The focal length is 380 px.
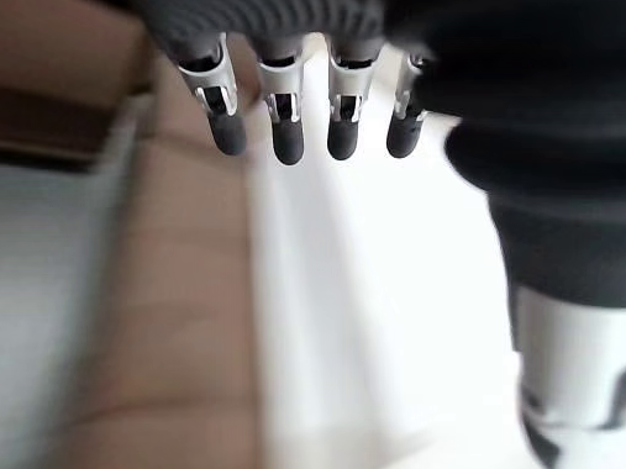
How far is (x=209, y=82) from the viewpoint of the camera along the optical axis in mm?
142

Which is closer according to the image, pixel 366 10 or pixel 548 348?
pixel 366 10

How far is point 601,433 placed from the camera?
4.36 inches

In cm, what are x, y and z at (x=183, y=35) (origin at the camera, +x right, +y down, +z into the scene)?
(-2.6, -4.0, 7.9)

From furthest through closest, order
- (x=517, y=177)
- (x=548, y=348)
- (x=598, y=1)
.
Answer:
(x=548, y=348) > (x=517, y=177) > (x=598, y=1)

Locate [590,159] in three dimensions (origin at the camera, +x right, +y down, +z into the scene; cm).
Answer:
(4.1, -1.1, 6.1)

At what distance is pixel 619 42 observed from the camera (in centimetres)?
4.9

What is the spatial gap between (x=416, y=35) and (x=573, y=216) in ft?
0.126

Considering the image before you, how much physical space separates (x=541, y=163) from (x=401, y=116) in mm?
88

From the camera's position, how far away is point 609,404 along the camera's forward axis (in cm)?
10.0

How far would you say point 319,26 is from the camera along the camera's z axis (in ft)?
0.235

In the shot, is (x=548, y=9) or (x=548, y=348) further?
(x=548, y=348)

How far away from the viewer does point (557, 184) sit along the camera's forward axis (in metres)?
0.064

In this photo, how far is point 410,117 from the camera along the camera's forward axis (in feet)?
0.481

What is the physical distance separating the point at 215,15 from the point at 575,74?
0.193 ft

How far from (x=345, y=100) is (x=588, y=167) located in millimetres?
103

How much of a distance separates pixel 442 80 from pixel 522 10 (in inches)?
0.56

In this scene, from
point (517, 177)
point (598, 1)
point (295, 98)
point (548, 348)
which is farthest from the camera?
point (295, 98)

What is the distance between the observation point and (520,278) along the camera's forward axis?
88 millimetres

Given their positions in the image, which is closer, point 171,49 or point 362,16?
point 362,16

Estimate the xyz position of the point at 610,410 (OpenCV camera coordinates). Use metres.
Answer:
(0.077, 0.046, 0.102)

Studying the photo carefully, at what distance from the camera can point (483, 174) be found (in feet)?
0.237

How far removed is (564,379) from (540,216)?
0.160 feet
